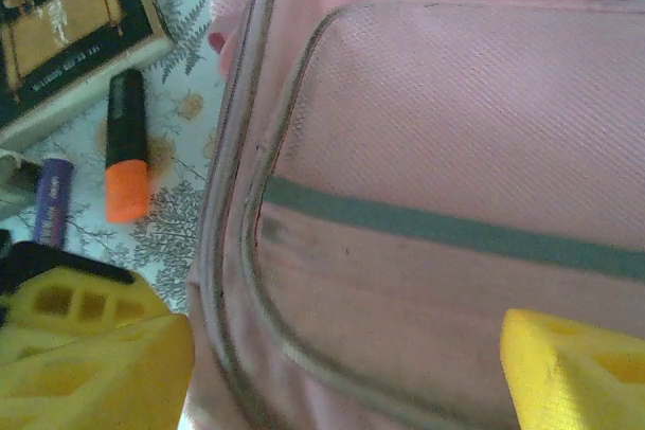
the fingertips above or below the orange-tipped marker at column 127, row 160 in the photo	below
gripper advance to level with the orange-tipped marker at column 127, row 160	16 cm
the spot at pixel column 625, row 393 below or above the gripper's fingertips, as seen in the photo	below
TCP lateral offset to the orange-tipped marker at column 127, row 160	13 cm to the left
